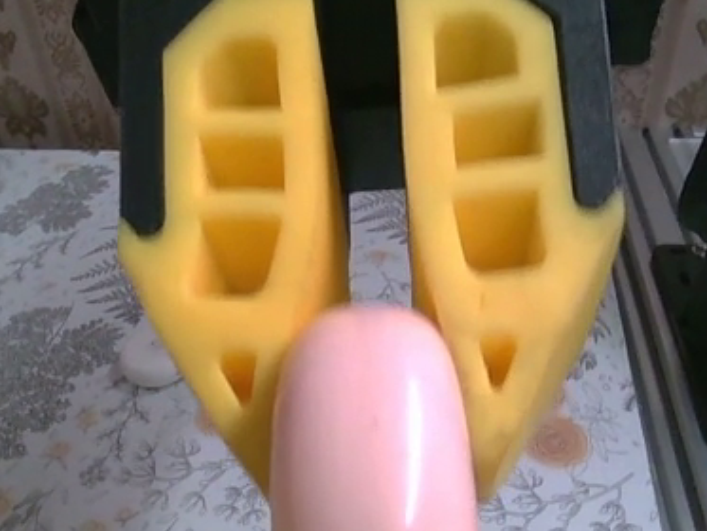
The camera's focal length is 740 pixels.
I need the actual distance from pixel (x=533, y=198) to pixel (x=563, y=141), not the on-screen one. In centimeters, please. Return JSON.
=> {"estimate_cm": 0.8}
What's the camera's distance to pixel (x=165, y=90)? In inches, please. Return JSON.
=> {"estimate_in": 3.8}
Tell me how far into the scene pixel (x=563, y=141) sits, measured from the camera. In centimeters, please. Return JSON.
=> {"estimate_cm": 9.1}
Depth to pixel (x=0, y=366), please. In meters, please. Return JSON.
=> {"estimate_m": 0.508}
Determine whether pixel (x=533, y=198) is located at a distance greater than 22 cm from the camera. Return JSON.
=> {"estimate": false}
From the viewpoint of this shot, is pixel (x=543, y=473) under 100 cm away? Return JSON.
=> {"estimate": true}
